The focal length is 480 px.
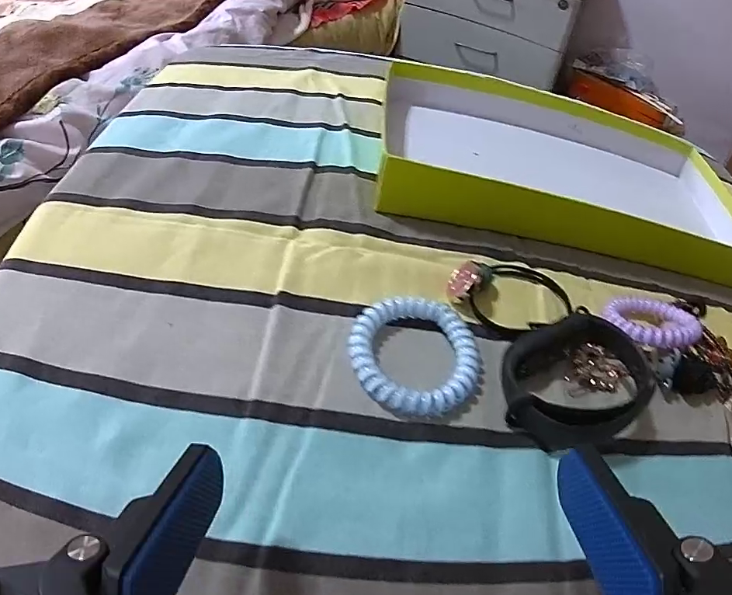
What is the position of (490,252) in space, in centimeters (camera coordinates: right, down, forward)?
(6.3, -2.4, 23.8)

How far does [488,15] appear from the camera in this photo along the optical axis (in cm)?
90.1

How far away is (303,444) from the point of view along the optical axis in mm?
156

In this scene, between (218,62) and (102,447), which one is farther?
(218,62)

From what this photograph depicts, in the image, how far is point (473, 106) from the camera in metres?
0.34

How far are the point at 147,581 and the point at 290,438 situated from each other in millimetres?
90

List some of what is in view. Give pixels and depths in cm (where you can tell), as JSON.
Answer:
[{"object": "blue spiral hair tie", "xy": [415, 356]}, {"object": "grey nightstand", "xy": [489, 18], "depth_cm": 90.4}, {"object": "empty lime-green box", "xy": [551, 220], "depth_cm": 23.9}, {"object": "striped table cloth", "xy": [241, 375], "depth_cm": 17.1}, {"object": "charm", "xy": [520, 290], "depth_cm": 22.3}, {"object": "black band", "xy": [578, 387]}]

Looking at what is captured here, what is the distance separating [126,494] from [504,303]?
17.7cm

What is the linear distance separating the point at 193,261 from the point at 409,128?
180mm

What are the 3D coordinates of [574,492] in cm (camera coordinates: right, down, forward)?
(5.0, 4.7, 10.0)

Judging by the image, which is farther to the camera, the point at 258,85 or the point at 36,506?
the point at 258,85

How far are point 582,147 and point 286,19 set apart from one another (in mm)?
668

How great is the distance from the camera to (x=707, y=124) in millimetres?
1149

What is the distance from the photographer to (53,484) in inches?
5.09

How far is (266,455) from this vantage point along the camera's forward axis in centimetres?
15.2

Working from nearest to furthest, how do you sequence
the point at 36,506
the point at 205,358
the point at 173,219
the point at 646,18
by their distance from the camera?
1. the point at 36,506
2. the point at 205,358
3. the point at 173,219
4. the point at 646,18

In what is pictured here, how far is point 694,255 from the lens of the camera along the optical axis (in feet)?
0.80

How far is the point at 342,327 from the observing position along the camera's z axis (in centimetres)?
19.2
